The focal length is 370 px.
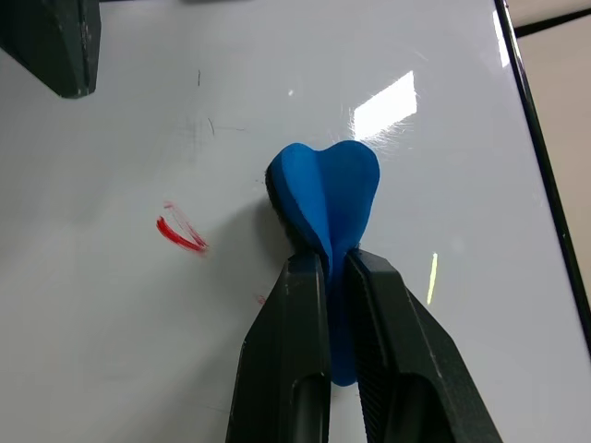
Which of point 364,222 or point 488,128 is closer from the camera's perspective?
point 364,222

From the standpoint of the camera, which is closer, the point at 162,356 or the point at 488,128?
the point at 162,356

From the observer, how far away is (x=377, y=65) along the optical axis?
0.145 meters

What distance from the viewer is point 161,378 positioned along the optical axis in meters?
0.105

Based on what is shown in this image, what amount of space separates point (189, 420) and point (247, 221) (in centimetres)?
6.1

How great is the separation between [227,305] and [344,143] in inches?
2.39

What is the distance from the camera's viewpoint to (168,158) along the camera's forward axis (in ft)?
0.417

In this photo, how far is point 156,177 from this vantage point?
125 millimetres

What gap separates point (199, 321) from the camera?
110mm

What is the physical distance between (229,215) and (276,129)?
36 millimetres

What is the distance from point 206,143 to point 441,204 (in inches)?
3.39

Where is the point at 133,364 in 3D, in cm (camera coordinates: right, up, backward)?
(-4.6, -4.2, -10.6)

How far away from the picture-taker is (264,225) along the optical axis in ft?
0.398

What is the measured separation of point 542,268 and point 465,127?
0.058 meters

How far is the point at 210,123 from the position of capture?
13.1 centimetres

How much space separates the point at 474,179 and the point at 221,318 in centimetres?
10.1

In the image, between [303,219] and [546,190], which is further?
[546,190]

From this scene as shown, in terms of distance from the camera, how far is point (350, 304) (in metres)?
0.084

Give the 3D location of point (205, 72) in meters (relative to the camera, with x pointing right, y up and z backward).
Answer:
(-0.032, 0.056, -0.137)

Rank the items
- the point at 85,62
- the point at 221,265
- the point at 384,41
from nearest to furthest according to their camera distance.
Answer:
the point at 85,62, the point at 221,265, the point at 384,41

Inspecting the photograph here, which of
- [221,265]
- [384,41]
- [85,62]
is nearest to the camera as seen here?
[85,62]

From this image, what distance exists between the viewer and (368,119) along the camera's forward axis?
137mm

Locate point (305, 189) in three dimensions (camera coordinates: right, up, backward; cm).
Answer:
(0.4, 0.9, -10.1)
